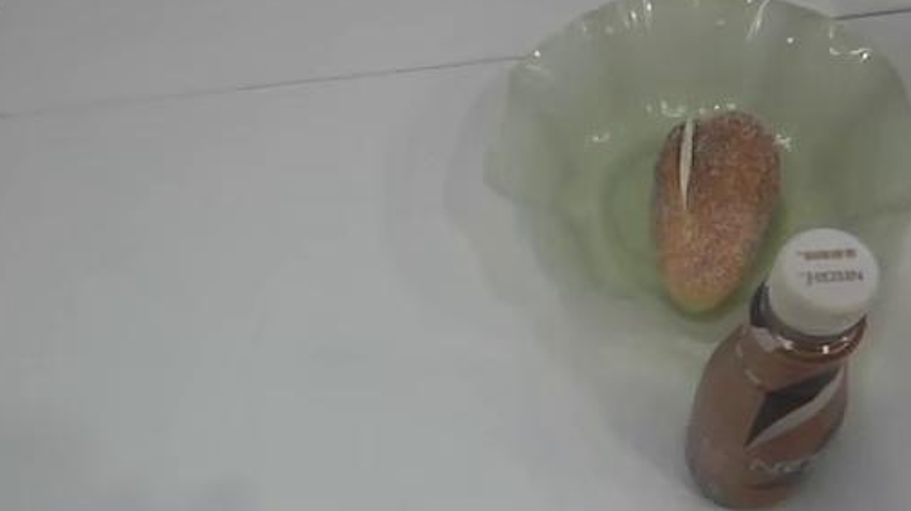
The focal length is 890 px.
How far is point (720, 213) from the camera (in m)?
0.421
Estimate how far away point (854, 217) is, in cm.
45.8
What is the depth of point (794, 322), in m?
0.286
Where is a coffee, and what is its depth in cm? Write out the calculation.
Location: (783, 385)
Edges: (731, 334), (846, 409)
Apparent size = √((846 - 731)² + (409 - 334)²) = 137 px
Real size ≈ 5.3 cm
Depth = focal length × real size / apparent size = 890 × 5.3 / 137 = 34.4 cm
